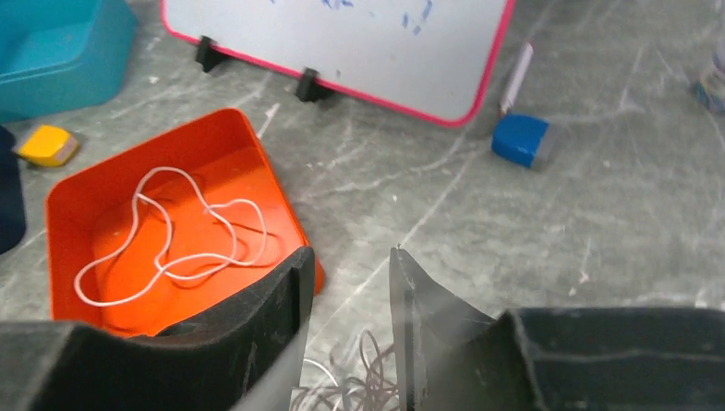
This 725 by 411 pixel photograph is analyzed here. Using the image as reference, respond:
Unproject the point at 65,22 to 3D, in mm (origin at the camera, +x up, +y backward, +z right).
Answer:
(264, -579, -430)

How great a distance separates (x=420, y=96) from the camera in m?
0.357

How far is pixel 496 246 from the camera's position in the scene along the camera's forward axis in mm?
326

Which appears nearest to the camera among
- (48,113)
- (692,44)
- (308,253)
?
(308,253)

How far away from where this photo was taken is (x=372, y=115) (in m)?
0.419

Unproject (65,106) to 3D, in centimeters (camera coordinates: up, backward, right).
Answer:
(11.9, -48.2, -35.8)

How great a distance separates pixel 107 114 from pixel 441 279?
430 mm

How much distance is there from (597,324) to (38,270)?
47.0cm

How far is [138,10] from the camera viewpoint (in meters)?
0.589

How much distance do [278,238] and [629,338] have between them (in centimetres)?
33.6

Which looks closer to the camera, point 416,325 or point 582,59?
point 416,325

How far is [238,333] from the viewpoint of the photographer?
7.0cm

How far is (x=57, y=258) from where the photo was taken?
0.314 meters

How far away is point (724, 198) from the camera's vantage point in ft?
1.059

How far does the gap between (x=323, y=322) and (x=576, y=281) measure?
0.648 feet

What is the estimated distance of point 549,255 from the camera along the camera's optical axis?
317 mm

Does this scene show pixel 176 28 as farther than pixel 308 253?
Yes

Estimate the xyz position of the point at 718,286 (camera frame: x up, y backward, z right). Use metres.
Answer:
(-0.060, -0.288, 0.262)

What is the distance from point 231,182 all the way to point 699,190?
0.416 meters

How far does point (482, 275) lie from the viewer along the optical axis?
0.315 meters

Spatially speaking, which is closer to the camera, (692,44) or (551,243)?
(551,243)

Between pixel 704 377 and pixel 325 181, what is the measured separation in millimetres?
360

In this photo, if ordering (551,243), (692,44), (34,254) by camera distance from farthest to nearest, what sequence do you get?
1. (692,44)
2. (34,254)
3. (551,243)
